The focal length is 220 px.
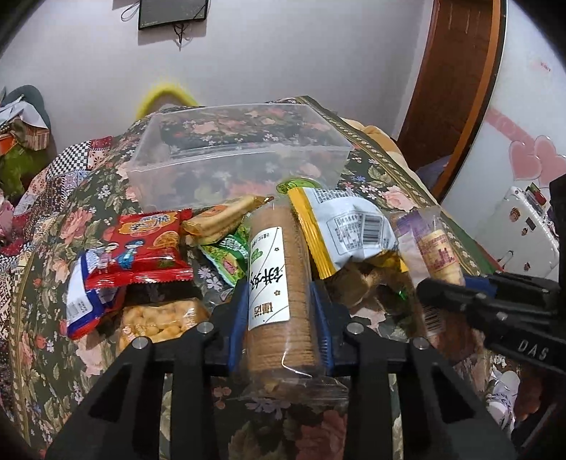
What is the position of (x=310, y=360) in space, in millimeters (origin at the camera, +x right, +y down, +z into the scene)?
(12, 56, 84)

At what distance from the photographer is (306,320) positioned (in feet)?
0.31

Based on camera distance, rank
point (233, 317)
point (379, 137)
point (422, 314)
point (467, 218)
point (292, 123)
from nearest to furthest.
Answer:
point (233, 317) < point (422, 314) < point (292, 123) < point (379, 137) < point (467, 218)

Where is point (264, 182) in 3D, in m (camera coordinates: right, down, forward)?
(-0.021, -0.053, 0.244)

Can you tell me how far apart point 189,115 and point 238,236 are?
0.22 m

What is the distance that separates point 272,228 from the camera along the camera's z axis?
13.1 cm

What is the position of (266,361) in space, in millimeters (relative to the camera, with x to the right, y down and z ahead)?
(-7, 57, 83)

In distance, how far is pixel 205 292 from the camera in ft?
0.57

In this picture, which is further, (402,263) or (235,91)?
(235,91)

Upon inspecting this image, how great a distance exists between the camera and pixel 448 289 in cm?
10.5

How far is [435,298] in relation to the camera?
0.365 ft

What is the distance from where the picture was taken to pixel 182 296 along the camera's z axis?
17.0 cm

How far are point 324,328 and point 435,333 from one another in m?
0.10

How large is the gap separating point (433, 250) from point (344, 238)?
0.232 feet

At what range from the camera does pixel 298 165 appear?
238 mm

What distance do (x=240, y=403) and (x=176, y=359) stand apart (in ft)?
0.30

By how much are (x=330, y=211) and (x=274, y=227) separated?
0.04 meters

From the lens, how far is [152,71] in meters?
0.88

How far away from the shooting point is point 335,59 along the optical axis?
1241mm

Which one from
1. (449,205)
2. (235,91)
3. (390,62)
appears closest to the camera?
(449,205)

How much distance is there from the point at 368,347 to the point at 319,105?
0.69m

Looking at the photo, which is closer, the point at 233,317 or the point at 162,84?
the point at 233,317

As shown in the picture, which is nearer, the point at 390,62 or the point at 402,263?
the point at 402,263
